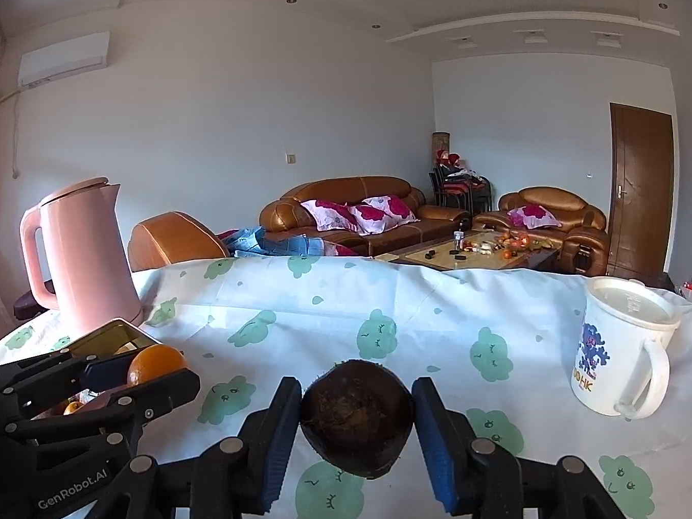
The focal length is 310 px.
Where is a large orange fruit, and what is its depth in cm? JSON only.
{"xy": [156, 361], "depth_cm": 14.5}
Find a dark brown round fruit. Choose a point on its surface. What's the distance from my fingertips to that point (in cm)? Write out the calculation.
Where the fingertips would meet: at (357, 390), depth ≈ 12.9 cm
Dark brown round fruit: at (357, 410), depth ≈ 10.6 cm
Forward = object depth - fingertip depth = 10.6 - 12.9 = -2.3 cm
Right of the fingertips ≈ 0.0 cm
Down from the fingertips ≈ 0.1 cm
Distance = sqrt(forward^2 + right^2 + down^2) = sqrt((-2.3)^2 + 0.0^2 + 0.1^2) = 2.3 cm
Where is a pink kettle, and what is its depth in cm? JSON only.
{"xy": [105, 301], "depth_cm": 33.2}
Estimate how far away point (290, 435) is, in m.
0.096
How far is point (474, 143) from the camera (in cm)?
373.1
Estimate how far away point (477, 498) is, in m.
0.062
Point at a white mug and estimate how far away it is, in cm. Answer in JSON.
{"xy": [616, 310], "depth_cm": 16.8}
